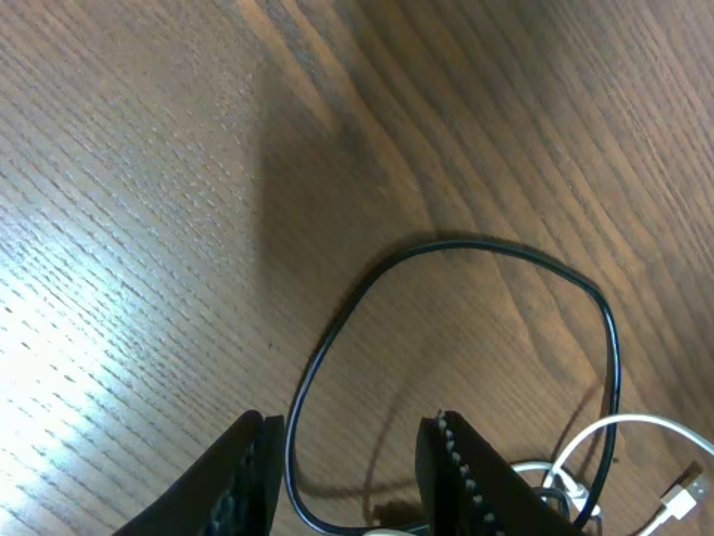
Who's farther from the camera here, the point at (97, 240) or the point at (327, 431)? the point at (327, 431)
How do the point at (33, 183) and the point at (403, 416) compare, which is closer to the camera? the point at (33, 183)
Tell me the distance from the viewpoint to the point at (214, 110). 166 millimeters
How far into the scene is the point at (400, 109), counting from the camera? 185 millimeters
depth of the point at (275, 27) 167 millimeters
Using depth, how far is the point at (400, 109) from the point at (327, 431)? 132 millimeters
What is the direct line distance between the point at (97, 240) and the point at (214, 110)? 60 millimeters
